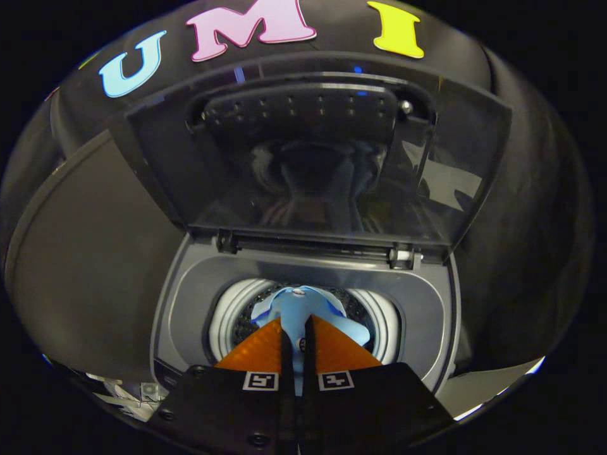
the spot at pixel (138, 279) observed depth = 21 centimeters
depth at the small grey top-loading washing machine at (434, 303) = 20 centimeters
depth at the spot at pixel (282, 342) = 10 centimeters
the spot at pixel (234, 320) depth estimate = 29 centimeters
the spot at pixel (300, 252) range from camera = 26 centimeters
